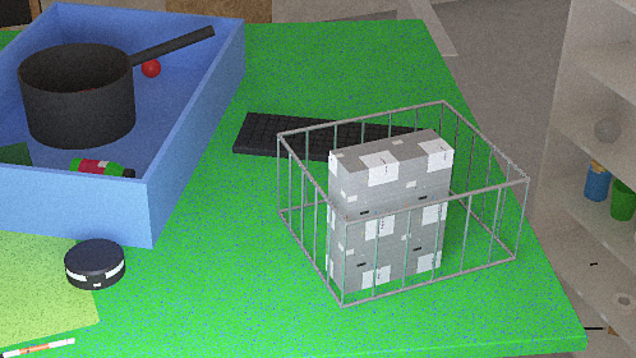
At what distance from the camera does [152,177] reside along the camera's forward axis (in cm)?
135.6

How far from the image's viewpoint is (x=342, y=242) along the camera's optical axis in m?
1.27

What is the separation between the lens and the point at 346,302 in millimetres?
1304

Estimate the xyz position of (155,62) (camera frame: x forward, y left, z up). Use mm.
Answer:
(1833, 327, 235)

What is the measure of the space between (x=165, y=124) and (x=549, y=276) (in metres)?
0.76

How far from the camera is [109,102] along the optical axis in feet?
5.25

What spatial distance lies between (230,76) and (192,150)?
26.1 centimetres

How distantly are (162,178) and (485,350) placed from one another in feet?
1.80

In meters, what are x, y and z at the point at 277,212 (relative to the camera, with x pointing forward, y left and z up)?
(1.471, 0.065, -0.055)

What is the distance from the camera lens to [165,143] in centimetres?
142.3

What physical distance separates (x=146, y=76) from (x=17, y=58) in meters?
0.25

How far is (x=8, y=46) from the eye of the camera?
1.69 metres

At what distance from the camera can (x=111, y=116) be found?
1617 mm

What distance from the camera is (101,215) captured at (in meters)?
1.38

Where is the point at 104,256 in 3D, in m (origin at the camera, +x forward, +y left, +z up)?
(1.324, 0.310, -0.112)

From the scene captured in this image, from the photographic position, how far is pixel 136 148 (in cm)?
162.8
